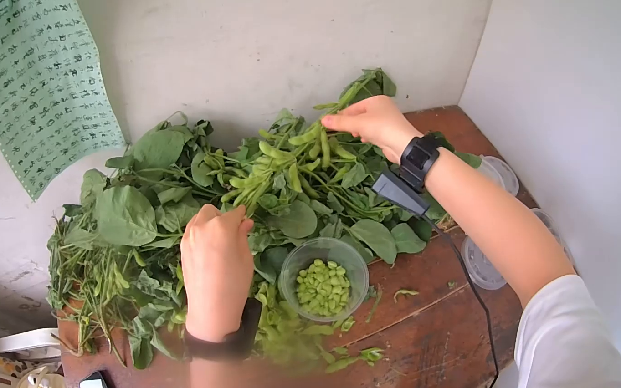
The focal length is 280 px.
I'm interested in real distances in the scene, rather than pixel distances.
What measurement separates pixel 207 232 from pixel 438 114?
24.93 inches

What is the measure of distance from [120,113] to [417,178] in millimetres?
487

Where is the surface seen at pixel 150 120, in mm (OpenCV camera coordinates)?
(-290, -136, 433)

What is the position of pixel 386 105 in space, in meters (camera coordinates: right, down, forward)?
(0.094, -0.112, 0.331)

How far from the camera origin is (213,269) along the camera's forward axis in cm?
23.6

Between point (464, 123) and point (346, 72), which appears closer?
point (346, 72)

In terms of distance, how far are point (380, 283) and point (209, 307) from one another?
10.88 inches

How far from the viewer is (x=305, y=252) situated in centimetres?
42.7

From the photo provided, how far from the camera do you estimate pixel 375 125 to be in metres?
0.322

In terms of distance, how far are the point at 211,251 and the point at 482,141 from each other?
26.69 inches

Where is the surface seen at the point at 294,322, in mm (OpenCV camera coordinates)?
(-24, 175, 355)

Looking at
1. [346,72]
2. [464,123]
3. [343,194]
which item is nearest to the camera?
[343,194]

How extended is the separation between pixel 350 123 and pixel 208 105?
0.866 ft

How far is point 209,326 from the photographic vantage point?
0.222 meters

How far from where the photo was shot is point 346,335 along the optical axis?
1.213 ft

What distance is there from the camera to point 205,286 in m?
0.233

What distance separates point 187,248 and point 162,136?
0.757 ft

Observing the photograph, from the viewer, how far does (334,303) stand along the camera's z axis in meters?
0.388

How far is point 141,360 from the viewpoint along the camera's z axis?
32.6 centimetres

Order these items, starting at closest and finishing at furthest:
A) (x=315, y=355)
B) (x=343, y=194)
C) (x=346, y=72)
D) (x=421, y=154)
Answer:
(x=421, y=154)
(x=315, y=355)
(x=343, y=194)
(x=346, y=72)

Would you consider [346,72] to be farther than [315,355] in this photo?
Yes

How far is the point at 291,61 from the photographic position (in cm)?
45.2
